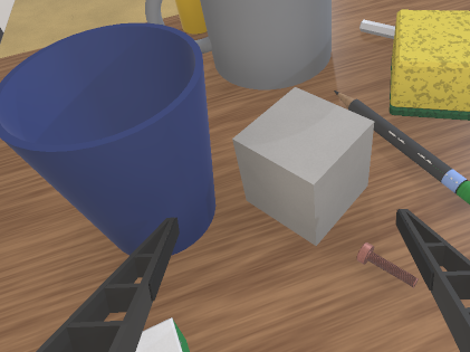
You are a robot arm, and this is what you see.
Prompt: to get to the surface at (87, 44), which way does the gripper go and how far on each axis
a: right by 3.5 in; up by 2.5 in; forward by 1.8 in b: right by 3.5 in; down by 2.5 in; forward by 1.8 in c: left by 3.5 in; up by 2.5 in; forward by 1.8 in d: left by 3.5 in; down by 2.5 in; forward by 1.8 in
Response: c

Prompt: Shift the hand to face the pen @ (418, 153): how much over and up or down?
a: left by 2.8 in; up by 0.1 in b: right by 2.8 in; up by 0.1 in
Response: b

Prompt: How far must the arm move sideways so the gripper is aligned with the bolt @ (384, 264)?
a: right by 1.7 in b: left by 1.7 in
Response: a

